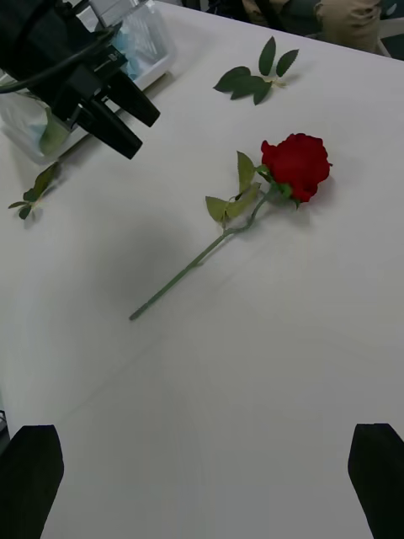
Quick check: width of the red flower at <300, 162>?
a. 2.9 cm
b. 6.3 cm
b
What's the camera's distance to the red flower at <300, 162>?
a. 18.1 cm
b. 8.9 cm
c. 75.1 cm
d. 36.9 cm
d
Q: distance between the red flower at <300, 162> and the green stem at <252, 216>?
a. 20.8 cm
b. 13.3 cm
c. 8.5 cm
c
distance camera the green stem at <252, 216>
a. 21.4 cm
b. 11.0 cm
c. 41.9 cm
c
